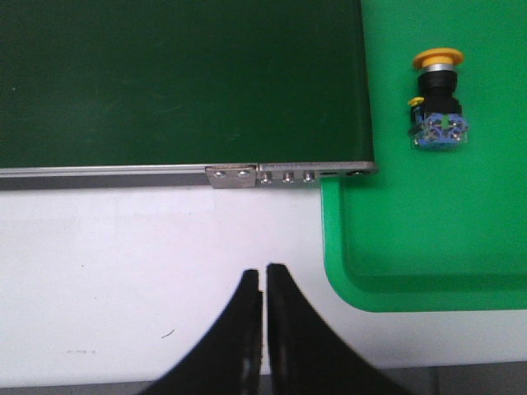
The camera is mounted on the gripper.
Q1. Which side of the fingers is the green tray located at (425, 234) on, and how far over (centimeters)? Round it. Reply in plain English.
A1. Something like 12 cm to the right.

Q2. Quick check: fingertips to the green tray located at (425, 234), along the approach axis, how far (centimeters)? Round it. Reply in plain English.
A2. Around 19 cm forward.

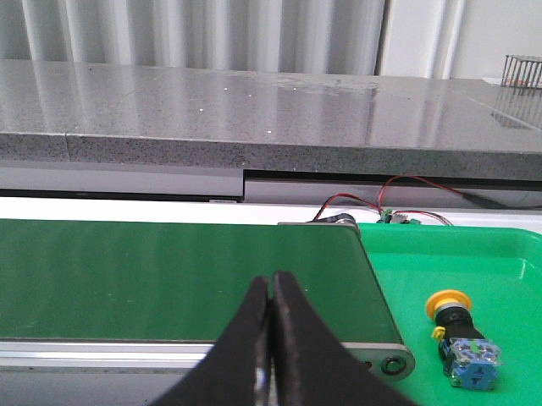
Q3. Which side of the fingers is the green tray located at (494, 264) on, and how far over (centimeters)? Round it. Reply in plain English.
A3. Something like 25 cm to the right.

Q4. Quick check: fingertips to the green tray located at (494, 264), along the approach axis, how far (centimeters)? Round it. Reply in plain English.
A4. Around 31 cm forward.

